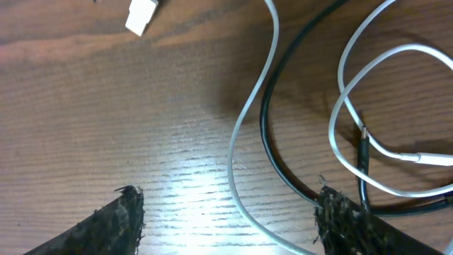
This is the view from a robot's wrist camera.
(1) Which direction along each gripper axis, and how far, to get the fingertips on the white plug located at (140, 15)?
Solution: Left: 5.7 cm, up: 7.5 cm and forward: 10.0 cm
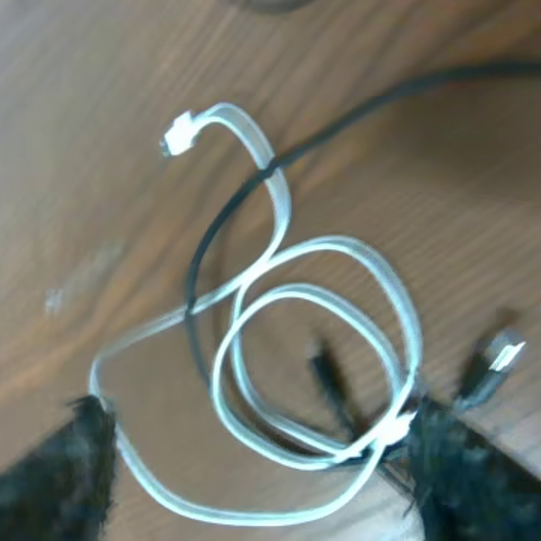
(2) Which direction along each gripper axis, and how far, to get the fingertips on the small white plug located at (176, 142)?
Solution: Left: 4.5 cm, up: 2.0 cm and forward: 21.8 cm
